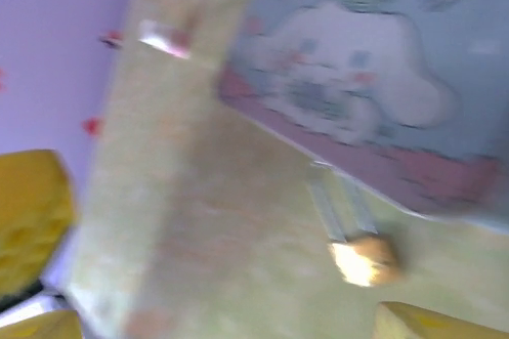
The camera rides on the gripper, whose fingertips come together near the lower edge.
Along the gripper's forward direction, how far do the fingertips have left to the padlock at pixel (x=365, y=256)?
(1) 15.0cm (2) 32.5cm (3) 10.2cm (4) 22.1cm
(3) 10.2cm
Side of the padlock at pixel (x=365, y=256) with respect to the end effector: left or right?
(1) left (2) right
(2) right
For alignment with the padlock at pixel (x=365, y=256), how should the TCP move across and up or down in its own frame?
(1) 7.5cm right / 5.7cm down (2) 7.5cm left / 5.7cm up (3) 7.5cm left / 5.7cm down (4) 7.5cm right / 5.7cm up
(1) 7.5cm right / 5.7cm down
